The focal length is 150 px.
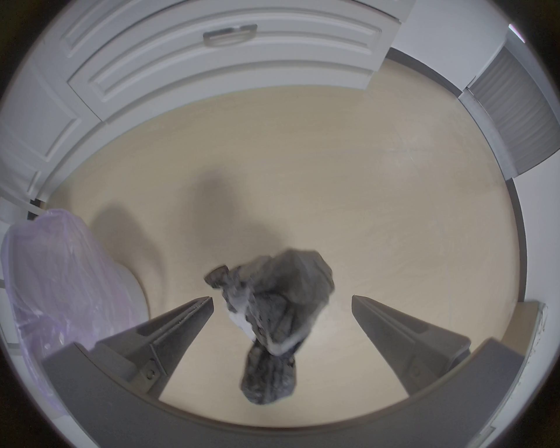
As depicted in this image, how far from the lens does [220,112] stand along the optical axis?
29.7 centimetres

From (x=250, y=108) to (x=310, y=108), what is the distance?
14.5cm

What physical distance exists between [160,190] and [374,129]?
1.694 ft

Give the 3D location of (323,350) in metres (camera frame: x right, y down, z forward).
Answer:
(0.073, 0.211, 0.203)

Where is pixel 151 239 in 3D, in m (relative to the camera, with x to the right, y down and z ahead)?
(-0.241, 0.029, 0.230)

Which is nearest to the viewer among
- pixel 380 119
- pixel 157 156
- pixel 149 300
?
pixel 149 300

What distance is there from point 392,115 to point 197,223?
60.3cm

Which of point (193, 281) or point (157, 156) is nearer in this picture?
point (193, 281)

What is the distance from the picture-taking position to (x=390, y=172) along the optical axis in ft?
0.922

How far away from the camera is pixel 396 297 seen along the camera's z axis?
22.5 centimetres

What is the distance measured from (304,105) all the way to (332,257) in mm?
355

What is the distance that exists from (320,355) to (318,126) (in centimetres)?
44.9

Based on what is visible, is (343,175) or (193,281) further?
(343,175)

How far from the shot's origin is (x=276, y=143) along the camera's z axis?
280mm

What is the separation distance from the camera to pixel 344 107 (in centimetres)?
31.9

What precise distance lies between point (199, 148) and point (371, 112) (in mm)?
459

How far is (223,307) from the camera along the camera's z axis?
0.212 metres

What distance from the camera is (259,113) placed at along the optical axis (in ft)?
0.978

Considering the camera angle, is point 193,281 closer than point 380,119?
Yes

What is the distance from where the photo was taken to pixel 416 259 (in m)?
0.243

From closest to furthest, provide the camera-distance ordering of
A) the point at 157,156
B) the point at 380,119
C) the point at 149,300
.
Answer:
the point at 149,300
the point at 157,156
the point at 380,119

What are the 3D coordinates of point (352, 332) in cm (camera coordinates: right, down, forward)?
(12.5, 18.5, 21.0)

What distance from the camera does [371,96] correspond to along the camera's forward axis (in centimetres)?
34.7
